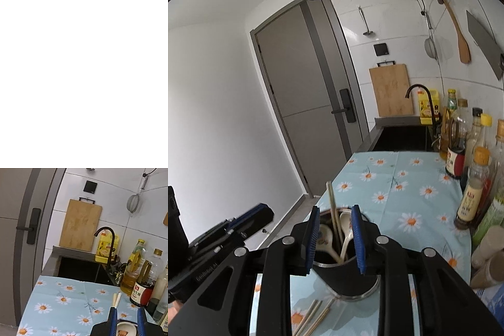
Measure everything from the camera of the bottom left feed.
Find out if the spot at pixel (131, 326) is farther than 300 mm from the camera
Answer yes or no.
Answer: no
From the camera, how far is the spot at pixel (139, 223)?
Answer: 96.8 cm
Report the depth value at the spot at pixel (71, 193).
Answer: 110.3 cm
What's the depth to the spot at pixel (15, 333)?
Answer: 129.6 cm
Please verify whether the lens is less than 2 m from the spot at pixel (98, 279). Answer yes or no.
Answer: yes
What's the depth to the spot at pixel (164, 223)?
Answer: 65.3 cm
